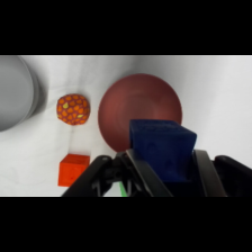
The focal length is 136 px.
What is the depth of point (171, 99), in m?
0.289
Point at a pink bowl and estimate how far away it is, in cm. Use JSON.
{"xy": [141, 109], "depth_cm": 32.9}
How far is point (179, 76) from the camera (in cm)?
32.7
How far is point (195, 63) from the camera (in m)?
0.325
